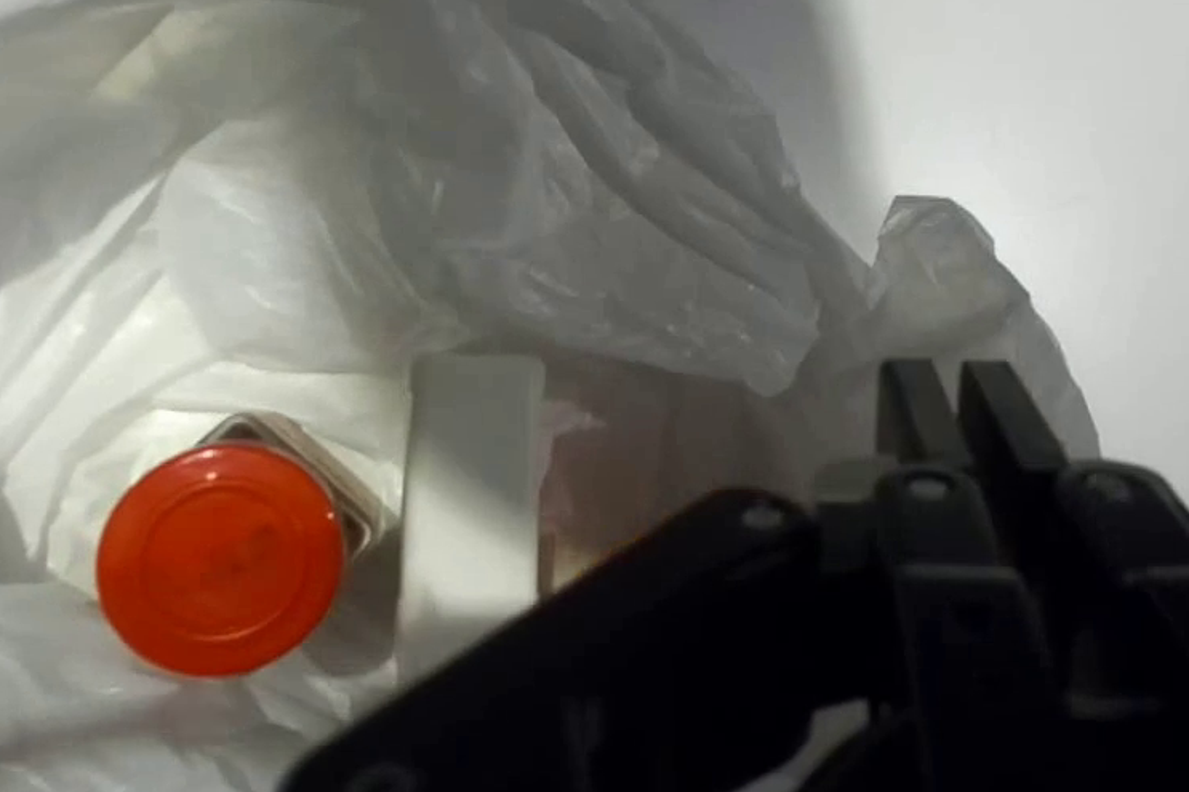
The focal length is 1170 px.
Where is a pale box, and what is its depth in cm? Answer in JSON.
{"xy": [469, 480], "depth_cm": 29.2}
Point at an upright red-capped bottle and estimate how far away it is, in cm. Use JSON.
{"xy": [221, 562], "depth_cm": 22.2}
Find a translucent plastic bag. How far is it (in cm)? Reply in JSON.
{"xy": [610, 192], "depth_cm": 30.7}
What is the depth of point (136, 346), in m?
0.315
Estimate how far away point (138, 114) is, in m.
0.303
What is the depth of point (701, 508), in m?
0.123
